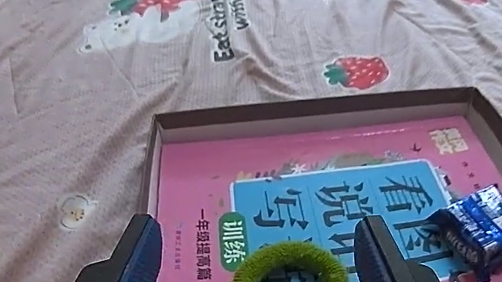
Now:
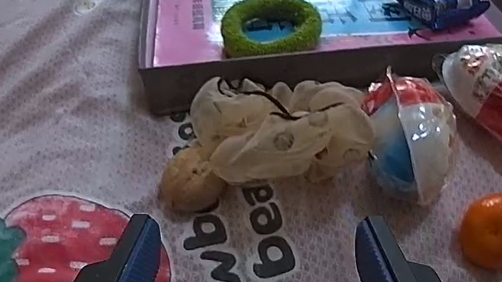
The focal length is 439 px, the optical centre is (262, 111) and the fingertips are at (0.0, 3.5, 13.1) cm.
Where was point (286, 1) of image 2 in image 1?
[308, 257]
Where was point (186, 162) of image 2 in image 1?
out of view
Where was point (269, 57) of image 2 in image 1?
out of view
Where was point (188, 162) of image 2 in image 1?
out of view
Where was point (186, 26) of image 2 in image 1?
[189, 272]
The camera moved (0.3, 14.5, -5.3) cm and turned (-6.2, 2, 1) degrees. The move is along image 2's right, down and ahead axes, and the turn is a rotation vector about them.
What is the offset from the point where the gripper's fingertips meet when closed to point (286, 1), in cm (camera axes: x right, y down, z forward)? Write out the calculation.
Same point in image 1: (308, 257)
Lens distortion: small
Without the rotation = (308, 257) rotated by (6.2, -2, -1) degrees = (293, 205)
Parallax in y = 205 - 1 = 204 px
Pixels from centre = 205 - 111 = 94 px
Depth = (focal length * move down - pixels from centre * move ahead) / parallax = (439 * 14.5 - 94 * (-5.3)) / 204 = (6365.5 - (-498.2)) / 204 = 6863.7 / 204 = 33.6 cm
Right of the camera: about 1.9 cm
Down from the camera: about -8.6 cm
From the fingertips = (right, down, depth) - fingertips = (1.9, -8.6, 33.6) - (0.0, 3.5, 13.1) = (1.9, -12.1, 20.5) cm
Is that point where the fingertips would close? no
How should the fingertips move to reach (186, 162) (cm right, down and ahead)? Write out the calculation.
Same point in image 1: out of view, so can't triangulate
Depth by eye: about 21.7 cm
Right of the camera = (x - centre x) * depth / focal length = (186 - 262) * 21.7 / 439 = -3.8 cm
Down from the camera = (y - centre y) * depth / focal length = (162 - 111) * 21.7 / 439 = 2.5 cm
From the fingertips = (right, down, depth) - fingertips = (-3.8, 2.5, 21.7) - (0.0, 3.5, 13.1) = (-3.8, -1.0, 8.6) cm
Is that point where the fingertips would close? no
